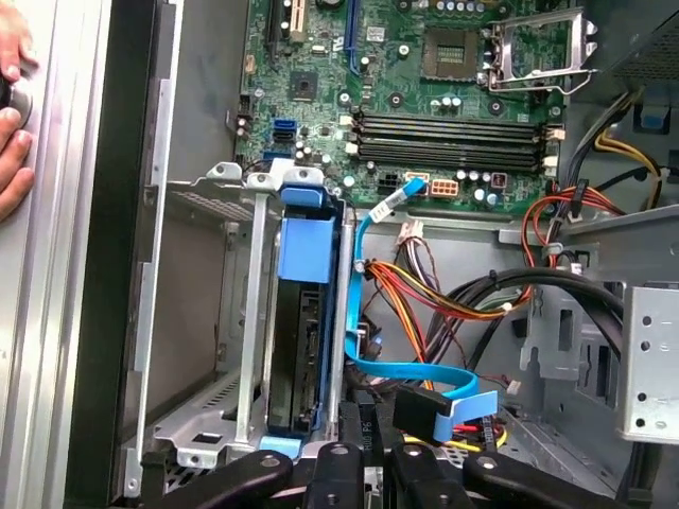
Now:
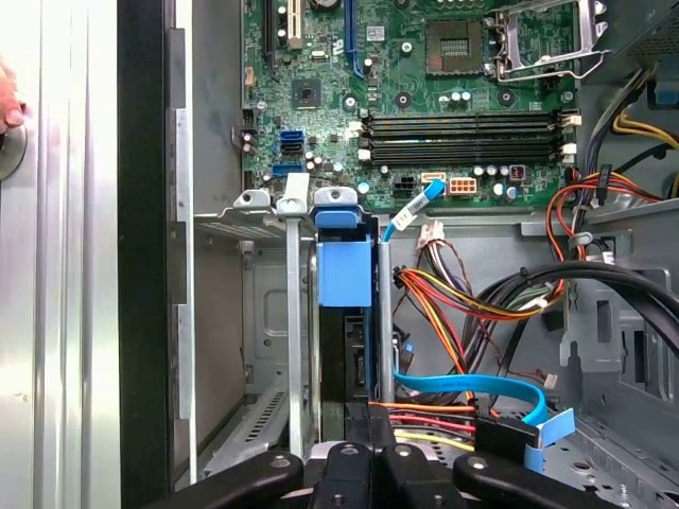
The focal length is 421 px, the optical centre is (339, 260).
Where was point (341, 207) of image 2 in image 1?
[307, 186]
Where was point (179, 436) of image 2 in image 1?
[132, 387]
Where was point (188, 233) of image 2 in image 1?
[159, 197]
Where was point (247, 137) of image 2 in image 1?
[242, 122]
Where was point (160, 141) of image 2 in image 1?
[142, 107]
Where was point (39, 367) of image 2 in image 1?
[20, 326]
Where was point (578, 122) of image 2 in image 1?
[562, 136]
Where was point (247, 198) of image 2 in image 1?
[220, 170]
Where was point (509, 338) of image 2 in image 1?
[477, 342]
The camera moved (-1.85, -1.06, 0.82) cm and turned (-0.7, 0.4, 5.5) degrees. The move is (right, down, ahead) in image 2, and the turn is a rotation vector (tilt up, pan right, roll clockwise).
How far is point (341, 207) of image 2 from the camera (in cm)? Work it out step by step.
Match in image 1: (307, 186)
Lens distortion: small
Without the rotation = (307, 186) rotated by (0.7, -0.4, -5.5) degrees = (297, 184)
Disparity in x = 297 − 341 = -44 px
Pixels from centre = 297 − 339 = -42 px
Depth = (focal length × move right − pixels from centre × move ahead) ÷ disparity = (421 × (-1.85) − (-42) × 0.82) ÷ (-44) = (-778.85 − (-34.44)) ÷ (-44) = -744.41 ÷ (-44) = 16.9 cm
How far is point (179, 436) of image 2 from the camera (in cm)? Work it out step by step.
Match in image 1: (132, 387)
Lens distortion: small
Without the rotation = (132, 387) rotated by (0.7, -0.4, -5.5) degrees = (142, 401)
Disparity in x = 142 − 179 = -37 px
Pixels from centre = 142 − 339 = -197 px
Depth = (focal length × move right − pixels from centre × move ahead) ÷ disparity = (421 × (-1.85) − (-197) × 0.82) ÷ (-37) = (-778.85 − (-161.54)) ÷ (-37) = -617.31 ÷ (-37) = 16.7 cm
